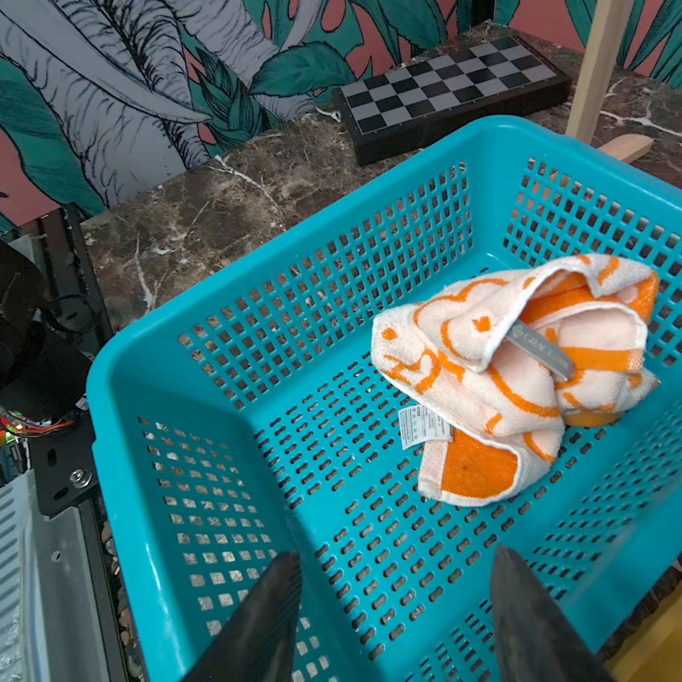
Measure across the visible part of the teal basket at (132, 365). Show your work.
Physical size ≈ 26.4 cm
Edges: (335, 203), (599, 645)
Size in pixels = sqrt((599 - 335)^2 + (645 - 203)^2) = 515 px
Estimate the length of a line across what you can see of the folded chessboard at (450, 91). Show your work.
Physical size ≈ 27.7 cm
Edges: (345, 125), (548, 61)
Size in pixels = sqrt((548 - 345)^2 + (125 - 61)^2) = 213 px
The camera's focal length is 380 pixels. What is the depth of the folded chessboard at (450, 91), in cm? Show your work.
Distance from the camera = focal length * physical size / size in pixels = 380 * 27.7 / 213 = 49.4 cm
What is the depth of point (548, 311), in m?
0.251
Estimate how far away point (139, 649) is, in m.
0.241
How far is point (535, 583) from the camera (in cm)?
7.9
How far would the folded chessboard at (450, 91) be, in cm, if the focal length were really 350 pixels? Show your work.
Distance from the camera = focal length * physical size / size in pixels = 350 * 27.7 / 213 = 45.5 cm
